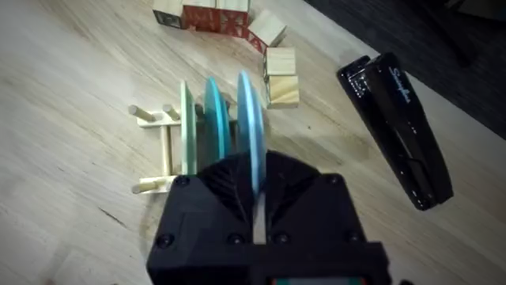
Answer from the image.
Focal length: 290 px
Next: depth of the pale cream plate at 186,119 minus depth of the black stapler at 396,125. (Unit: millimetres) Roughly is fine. -92
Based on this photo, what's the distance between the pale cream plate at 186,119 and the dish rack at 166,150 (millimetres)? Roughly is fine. 108
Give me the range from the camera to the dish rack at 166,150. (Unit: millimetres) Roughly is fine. 302
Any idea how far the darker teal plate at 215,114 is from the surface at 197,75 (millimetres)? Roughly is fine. 120
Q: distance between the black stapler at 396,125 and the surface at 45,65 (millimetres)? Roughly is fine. 370
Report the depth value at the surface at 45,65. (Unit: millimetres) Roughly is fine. 302
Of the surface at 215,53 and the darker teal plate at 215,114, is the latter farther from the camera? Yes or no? No.
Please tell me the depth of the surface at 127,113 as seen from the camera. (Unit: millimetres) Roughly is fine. 307
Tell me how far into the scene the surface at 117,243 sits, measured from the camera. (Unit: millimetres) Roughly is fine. 294
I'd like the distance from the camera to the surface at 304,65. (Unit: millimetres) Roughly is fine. 332
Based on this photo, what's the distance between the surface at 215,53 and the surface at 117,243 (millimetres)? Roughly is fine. 225
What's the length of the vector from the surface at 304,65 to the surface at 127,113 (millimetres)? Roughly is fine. 202
